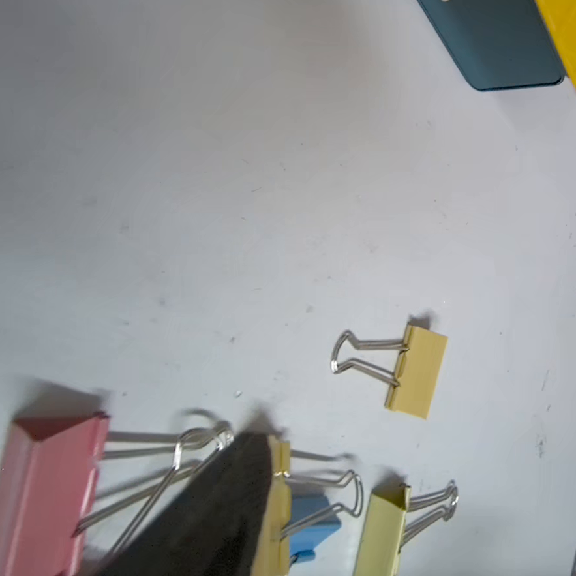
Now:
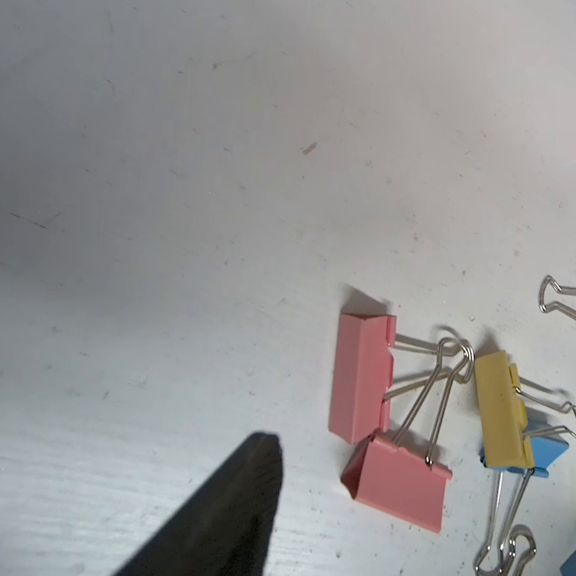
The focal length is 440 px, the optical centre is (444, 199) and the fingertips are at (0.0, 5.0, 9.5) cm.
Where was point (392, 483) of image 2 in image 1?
out of view
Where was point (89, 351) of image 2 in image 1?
out of view
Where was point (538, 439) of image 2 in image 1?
[303, 531]
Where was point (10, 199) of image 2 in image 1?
out of view
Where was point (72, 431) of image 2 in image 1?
out of view
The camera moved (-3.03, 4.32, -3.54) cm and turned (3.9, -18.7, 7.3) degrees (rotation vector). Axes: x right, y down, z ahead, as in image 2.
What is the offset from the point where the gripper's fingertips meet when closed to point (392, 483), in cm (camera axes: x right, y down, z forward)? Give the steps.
Match in image 1: out of view, so can't triangulate
Depth: about 20.7 cm
Right of the camera: about -2.4 cm
Down from the camera: about 12.5 cm
From the fingertips = (right, down, depth) - fingertips = (-2.4, 12.5, 20.7) - (0.0, 5.0, 9.5) = (-2.4, 7.5, 11.2) cm
Between the fingers? no
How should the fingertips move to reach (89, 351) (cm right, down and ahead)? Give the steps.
Match in image 1: out of view, so can't triangulate
Depth: about 16.3 cm
Right of the camera: about -13.2 cm
Down from the camera: about 5.3 cm
From the fingertips = (right, down, depth) - fingertips = (-13.2, 5.3, 16.3) - (0.0, 5.0, 9.5) = (-13.2, 0.3, 6.8) cm
Between the fingers? no
